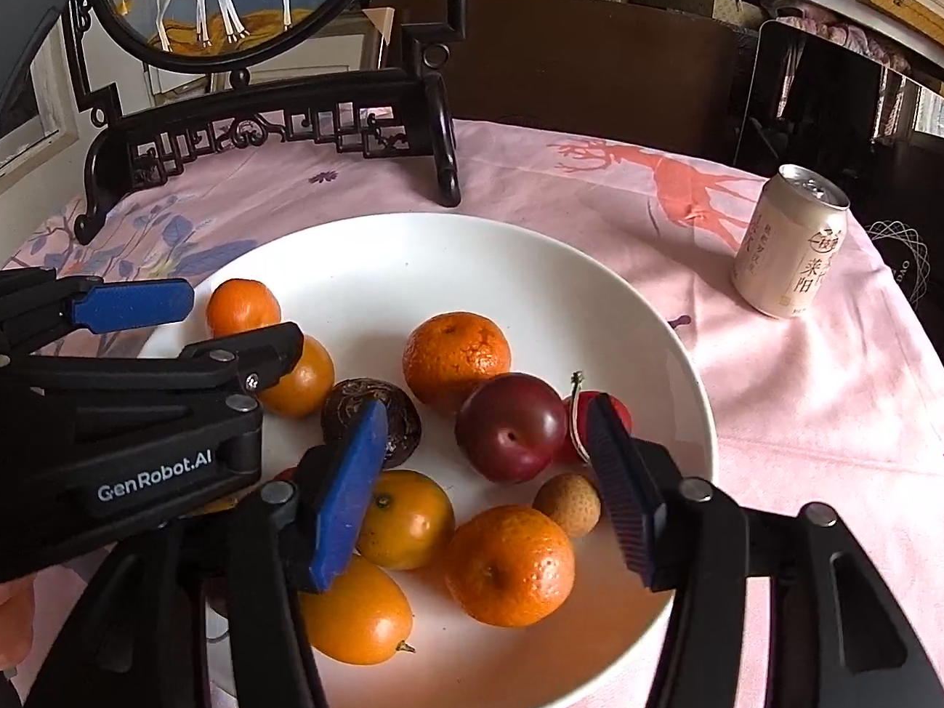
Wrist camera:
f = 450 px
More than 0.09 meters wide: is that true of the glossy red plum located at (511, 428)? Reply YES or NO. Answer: NO
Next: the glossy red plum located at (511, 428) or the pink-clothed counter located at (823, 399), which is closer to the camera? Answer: The glossy red plum sits closer.
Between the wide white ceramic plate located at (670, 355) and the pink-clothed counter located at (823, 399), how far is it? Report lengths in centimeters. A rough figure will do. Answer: I get 11 centimeters.
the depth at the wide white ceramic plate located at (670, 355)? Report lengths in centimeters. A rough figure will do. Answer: I'd say 19 centimeters.
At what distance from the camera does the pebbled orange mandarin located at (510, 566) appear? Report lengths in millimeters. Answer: About 109 millimeters.
